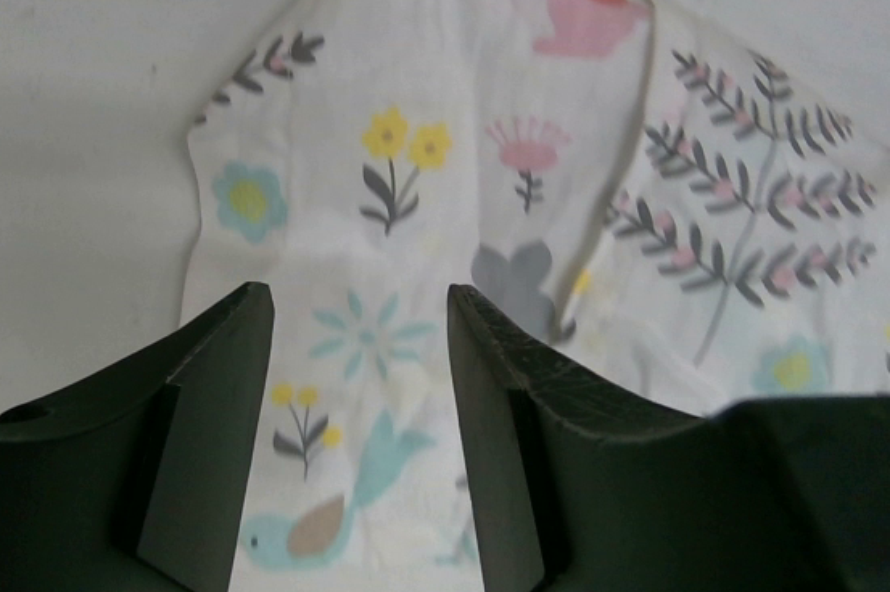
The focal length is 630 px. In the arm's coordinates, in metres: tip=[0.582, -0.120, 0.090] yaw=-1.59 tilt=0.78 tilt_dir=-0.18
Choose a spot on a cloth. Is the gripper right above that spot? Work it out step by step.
Cloth: at (462, 113)
Going straight down, the gripper lands at: (334, 253)
Gap right in the picture ≈ 0.042 m
Gap up in the picture ≈ 0.046 m
Picture right, in the arm's axes = (cos(yaw), sin(yaw)) = (cos(-1.59), sin(-1.59)) = (-0.019, -1.000)
Picture up, in the arm's axes = (-sin(yaw), cos(yaw)) = (1.000, -0.019)
Move = gap right · picture right + gap up · picture up = 0.042 · (-0.019, -1.000) + 0.046 · (1.000, -0.019) = (0.045, -0.043) m
Target = tip + move = (0.582, -0.120) + (0.045, -0.043) = (0.627, -0.163) m
Length of the move = √(0.045² + (-0.043)²) = 0.062 m
Lined up (within 0.02 m)? 0.062 ≥ 0.02, so no
